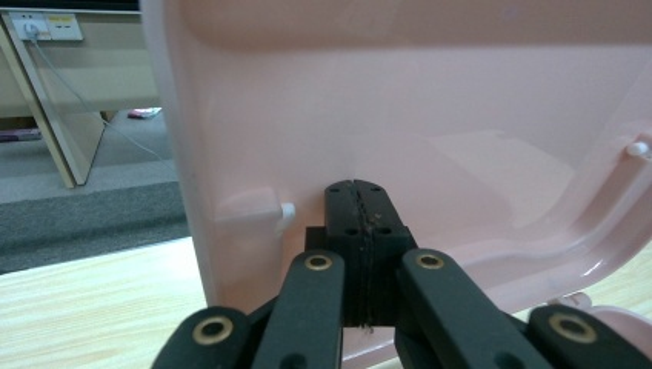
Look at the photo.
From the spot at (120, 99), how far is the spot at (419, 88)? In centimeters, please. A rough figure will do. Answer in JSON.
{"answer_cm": 145}
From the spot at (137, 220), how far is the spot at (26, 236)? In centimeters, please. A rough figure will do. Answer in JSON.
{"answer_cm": 34}
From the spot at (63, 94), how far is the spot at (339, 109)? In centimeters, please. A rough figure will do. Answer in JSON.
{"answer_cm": 148}
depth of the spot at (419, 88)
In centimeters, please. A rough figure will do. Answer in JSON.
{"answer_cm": 12}
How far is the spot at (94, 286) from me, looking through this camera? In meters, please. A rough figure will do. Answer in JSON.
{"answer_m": 0.31}
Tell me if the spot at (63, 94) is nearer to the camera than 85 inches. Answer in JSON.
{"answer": true}
